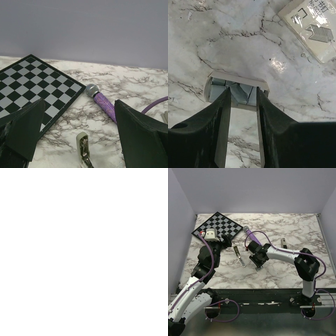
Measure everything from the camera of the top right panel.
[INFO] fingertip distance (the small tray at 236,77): 0.7 inches
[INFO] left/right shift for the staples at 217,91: left: 1.0 inches
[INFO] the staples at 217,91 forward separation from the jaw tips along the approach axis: 0.3 inches
